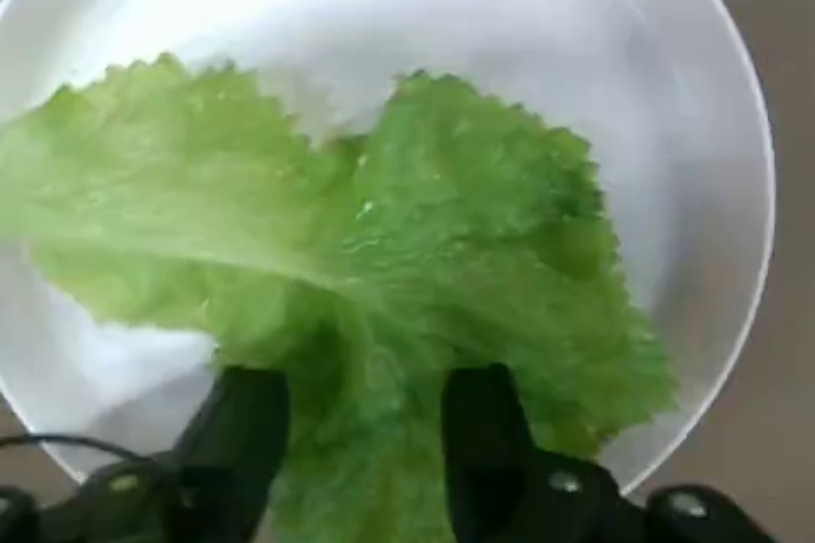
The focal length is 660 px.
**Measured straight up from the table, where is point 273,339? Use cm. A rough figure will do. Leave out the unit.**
2

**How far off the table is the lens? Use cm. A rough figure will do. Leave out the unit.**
16

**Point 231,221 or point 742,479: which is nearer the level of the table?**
point 742,479

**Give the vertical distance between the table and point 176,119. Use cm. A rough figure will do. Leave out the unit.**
2

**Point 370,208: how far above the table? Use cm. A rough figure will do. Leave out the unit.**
2

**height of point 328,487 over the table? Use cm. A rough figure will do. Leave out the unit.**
3

